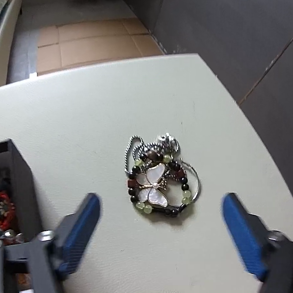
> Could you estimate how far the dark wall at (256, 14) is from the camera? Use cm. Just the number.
46.8
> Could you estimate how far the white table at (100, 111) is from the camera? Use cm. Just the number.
22.4
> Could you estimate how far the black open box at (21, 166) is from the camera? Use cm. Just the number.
14.0
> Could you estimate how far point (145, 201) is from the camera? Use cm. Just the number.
18.2
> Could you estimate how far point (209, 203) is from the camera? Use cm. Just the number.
19.5
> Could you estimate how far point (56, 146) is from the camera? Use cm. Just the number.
19.2
